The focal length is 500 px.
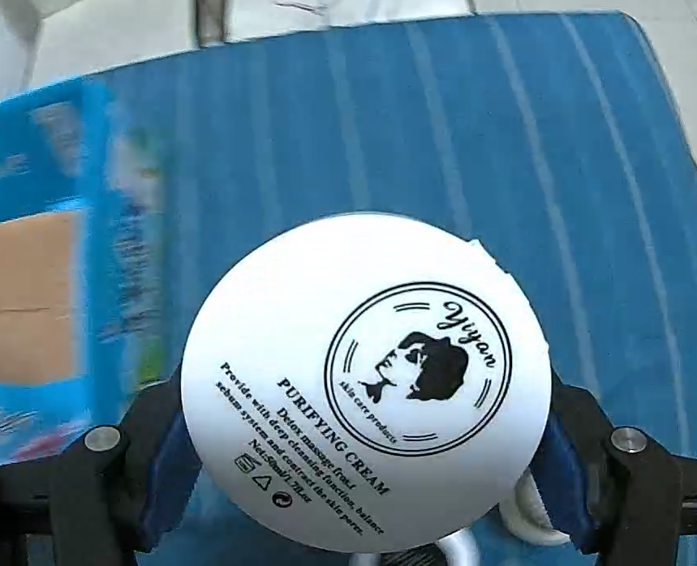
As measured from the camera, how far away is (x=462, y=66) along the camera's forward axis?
0.355m

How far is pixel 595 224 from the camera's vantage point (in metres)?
0.320

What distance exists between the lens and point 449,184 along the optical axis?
0.340 meters

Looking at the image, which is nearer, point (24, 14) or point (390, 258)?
point (390, 258)

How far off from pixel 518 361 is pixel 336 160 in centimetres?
29.6

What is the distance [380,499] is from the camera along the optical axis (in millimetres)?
85

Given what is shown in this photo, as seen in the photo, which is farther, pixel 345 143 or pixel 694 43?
pixel 694 43

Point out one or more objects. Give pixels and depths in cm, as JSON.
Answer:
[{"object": "white cream jar", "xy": [366, 394], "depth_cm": 8.2}]

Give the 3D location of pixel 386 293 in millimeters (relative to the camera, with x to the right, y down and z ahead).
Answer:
(6, 2, 80)

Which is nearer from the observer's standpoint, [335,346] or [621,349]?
[335,346]

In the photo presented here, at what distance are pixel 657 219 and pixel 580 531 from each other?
32.0 centimetres

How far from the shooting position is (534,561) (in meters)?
0.285

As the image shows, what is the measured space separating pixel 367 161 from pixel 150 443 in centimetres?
29.9

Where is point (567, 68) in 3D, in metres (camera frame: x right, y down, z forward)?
(0.176, -0.166, 0.343)

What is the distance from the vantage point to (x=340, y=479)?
0.084 meters

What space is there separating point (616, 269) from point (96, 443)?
1.085 feet

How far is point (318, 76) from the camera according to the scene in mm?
370

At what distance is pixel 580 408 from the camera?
0.087 metres
